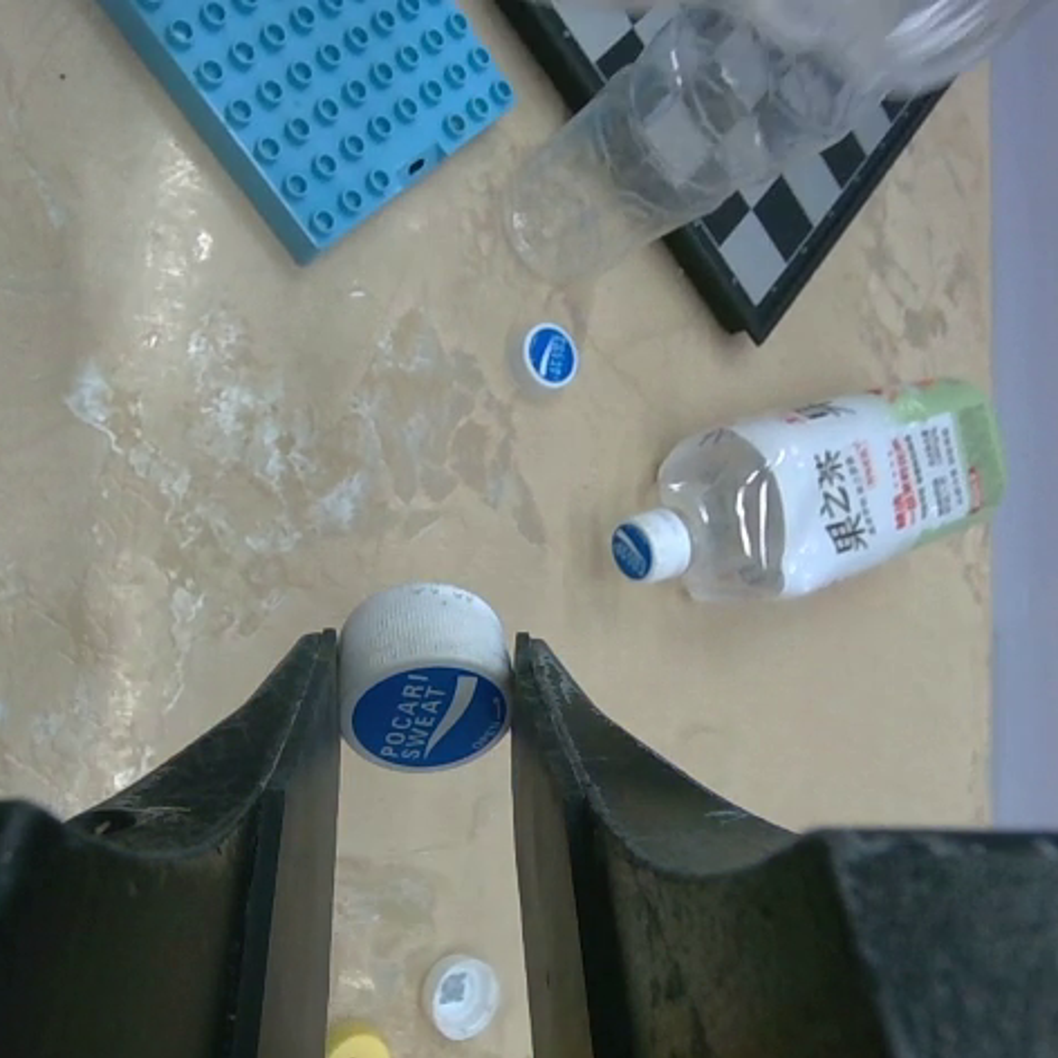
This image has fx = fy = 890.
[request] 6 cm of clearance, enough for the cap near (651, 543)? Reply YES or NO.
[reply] YES
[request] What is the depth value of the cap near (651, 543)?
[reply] 36.3 cm
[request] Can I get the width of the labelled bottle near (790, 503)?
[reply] 7.7 cm
